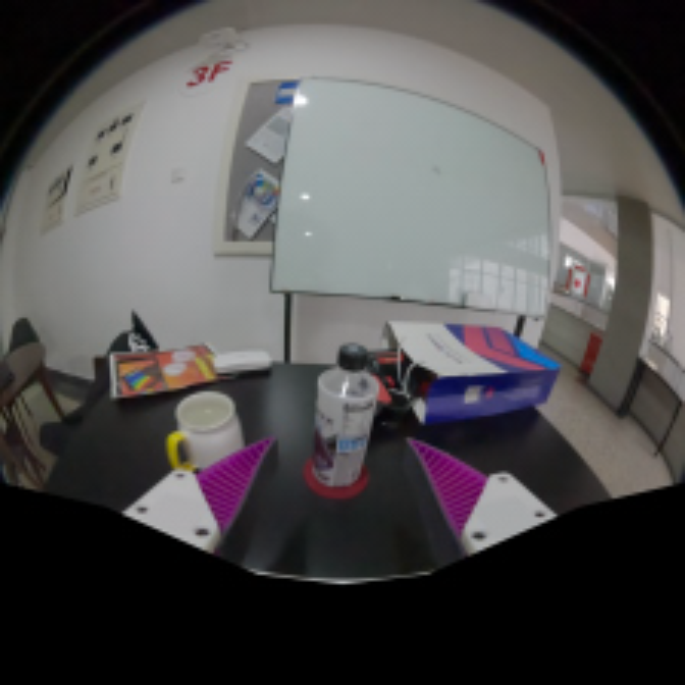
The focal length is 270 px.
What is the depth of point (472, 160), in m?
0.782
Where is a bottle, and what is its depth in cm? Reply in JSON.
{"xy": [347, 402], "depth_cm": 25.7}
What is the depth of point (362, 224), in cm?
82.3
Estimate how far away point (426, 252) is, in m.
0.869
